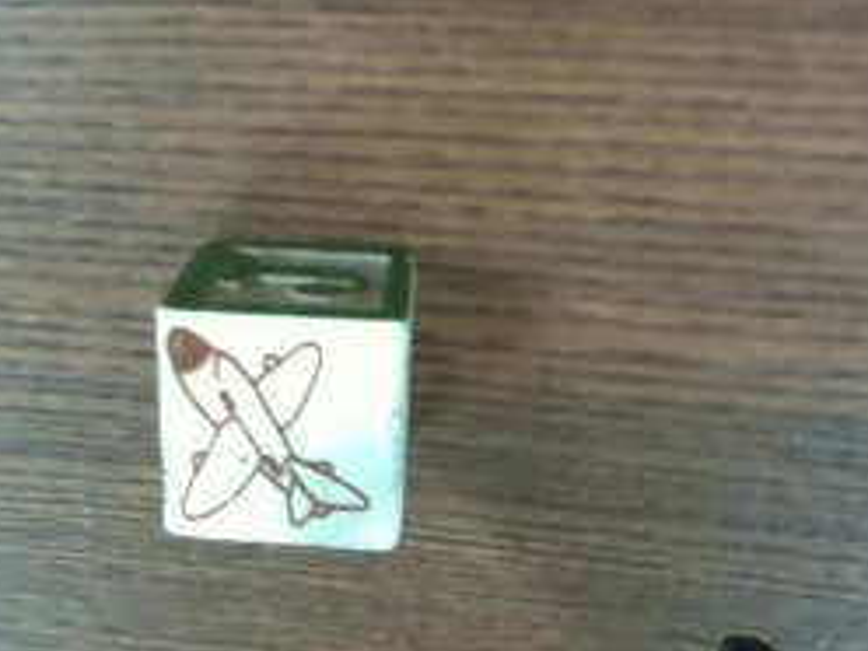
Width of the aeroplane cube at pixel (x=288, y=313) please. 2.9 cm
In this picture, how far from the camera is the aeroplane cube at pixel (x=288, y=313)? 13.2 cm
